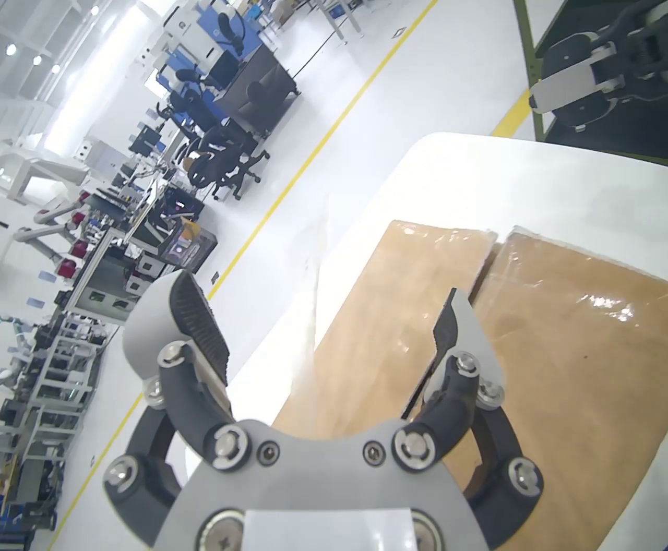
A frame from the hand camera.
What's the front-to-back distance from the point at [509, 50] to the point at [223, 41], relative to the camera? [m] 1.45 meters
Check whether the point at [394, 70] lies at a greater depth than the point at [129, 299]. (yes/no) no
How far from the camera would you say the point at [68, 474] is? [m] 2.89 meters
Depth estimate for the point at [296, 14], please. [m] 5.27 meters
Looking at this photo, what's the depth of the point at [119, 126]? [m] 4.83 meters
